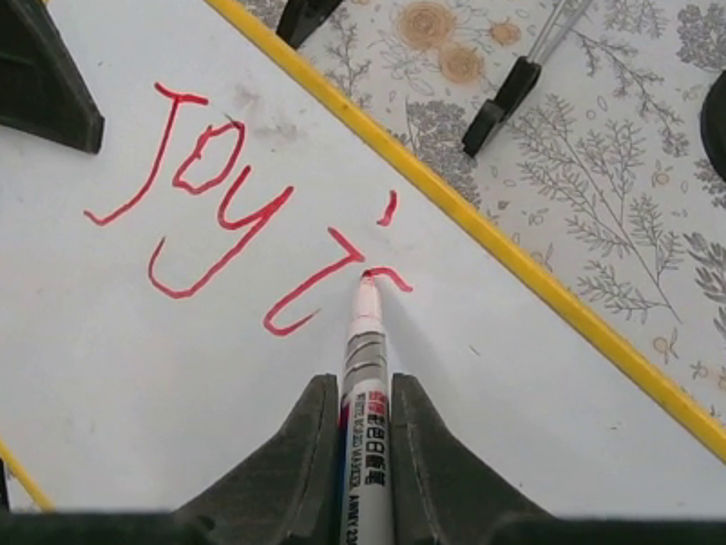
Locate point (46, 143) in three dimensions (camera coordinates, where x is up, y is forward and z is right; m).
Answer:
(0.047, 0.261, -0.115)

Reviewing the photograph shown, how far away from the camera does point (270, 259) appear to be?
0.226 m

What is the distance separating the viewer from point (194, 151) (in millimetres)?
234

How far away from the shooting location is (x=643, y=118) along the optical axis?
46.0 cm

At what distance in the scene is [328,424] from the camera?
4.49 inches

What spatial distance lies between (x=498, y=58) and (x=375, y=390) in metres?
0.393

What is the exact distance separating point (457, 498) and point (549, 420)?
0.382 ft

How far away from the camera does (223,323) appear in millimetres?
235

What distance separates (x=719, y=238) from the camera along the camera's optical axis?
0.430m

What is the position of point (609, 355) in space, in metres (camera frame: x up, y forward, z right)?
(-0.022, 0.185, 0.065)

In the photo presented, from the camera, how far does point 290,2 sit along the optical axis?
1.571 feet

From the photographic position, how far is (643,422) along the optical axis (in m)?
0.183

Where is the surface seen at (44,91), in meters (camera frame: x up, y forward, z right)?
(0.062, 0.247, -0.110)

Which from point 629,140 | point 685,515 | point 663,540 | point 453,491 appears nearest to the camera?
point 663,540

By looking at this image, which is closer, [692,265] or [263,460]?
[263,460]

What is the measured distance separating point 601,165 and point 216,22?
30.2cm

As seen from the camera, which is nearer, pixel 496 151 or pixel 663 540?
pixel 663 540

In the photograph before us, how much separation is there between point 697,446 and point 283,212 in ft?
0.441

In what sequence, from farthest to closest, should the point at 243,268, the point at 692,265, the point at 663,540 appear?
the point at 692,265, the point at 243,268, the point at 663,540

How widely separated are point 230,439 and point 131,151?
10.3 centimetres

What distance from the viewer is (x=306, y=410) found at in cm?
12.1

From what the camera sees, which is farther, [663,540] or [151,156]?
[151,156]

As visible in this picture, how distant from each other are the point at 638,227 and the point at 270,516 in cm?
40.6
